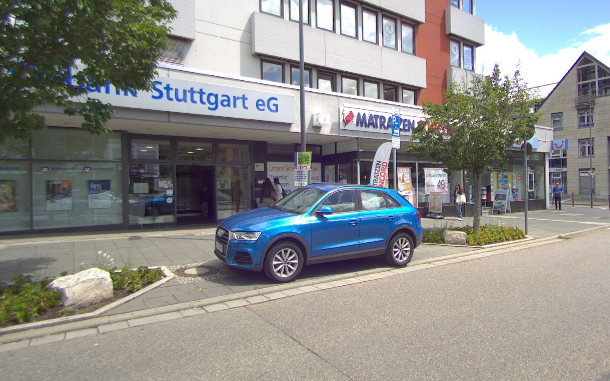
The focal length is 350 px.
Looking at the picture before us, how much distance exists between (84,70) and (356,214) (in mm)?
4807

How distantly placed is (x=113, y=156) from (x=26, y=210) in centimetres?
266

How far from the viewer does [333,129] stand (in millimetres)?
12974

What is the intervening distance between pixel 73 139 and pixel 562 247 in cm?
1400

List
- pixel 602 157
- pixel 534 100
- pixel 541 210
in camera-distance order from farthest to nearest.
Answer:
pixel 602 157 → pixel 541 210 → pixel 534 100

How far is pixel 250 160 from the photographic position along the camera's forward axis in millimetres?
14066

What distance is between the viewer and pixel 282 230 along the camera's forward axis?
580cm

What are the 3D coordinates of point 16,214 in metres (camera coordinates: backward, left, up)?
(-10.02, 8.08, -0.63)

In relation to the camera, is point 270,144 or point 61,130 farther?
point 270,144

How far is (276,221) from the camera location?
5.79 m

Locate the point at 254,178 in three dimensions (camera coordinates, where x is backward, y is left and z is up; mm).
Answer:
(-14056, 2000, 481)

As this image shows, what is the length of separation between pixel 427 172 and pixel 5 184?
15393 mm

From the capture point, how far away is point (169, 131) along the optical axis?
1224 cm

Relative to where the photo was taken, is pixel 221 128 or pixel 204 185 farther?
pixel 204 185

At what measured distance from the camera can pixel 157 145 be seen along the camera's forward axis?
15193 mm

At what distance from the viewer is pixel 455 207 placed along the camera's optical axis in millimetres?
15353

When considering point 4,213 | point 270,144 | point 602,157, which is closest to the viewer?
point 4,213

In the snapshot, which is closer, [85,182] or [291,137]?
[85,182]

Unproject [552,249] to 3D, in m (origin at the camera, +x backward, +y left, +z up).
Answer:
(-8.53, -6.10, -1.40)

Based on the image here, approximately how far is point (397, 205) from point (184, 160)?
8.50m

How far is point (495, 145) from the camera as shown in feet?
33.0

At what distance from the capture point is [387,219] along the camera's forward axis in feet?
22.6

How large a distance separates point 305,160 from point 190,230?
3926 millimetres
